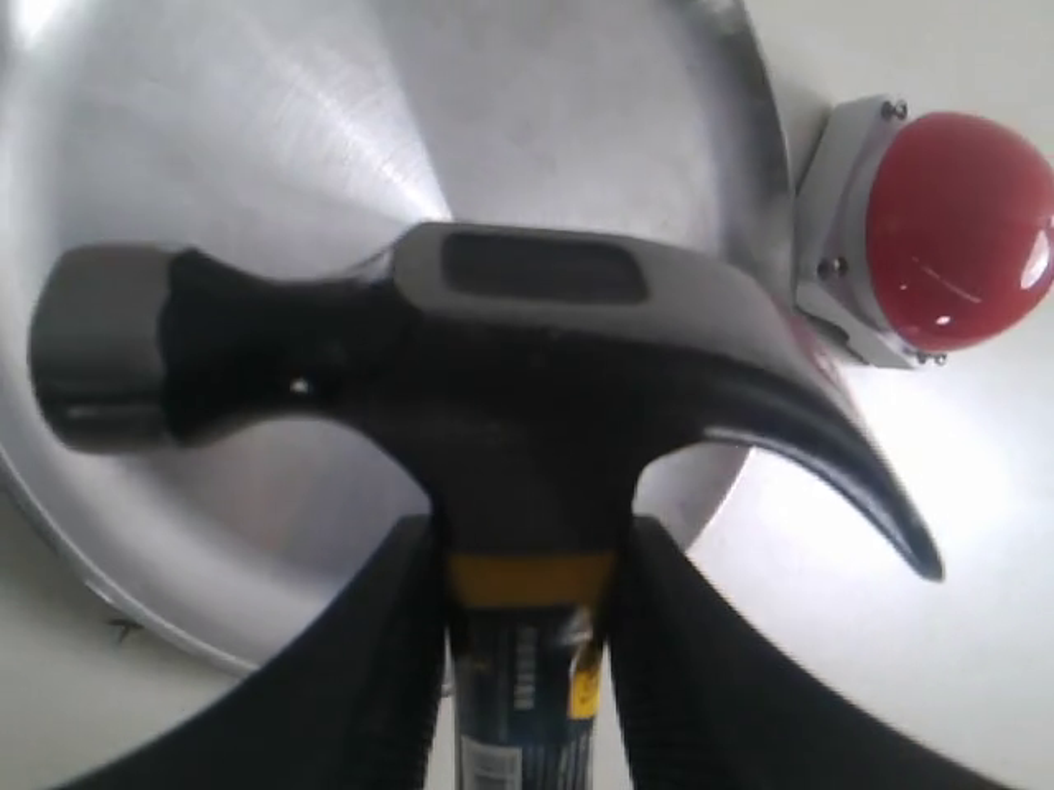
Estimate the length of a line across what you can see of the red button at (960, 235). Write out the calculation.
Actual span ~ 8.1 cm
Edges: (960, 114), (960, 348)
Apparent span = 348 - 114 = 234 px
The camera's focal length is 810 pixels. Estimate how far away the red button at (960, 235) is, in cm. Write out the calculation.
Depth = focal length * actual span / apparent span = 810 * 8.1 / 234 = 28.0 cm
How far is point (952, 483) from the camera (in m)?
0.37
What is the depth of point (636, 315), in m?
0.09
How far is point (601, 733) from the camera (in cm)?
27.6
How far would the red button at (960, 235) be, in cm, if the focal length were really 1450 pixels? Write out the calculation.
Depth = focal length * actual span / apparent span = 1450 * 8.1 / 234 = 50.2 cm
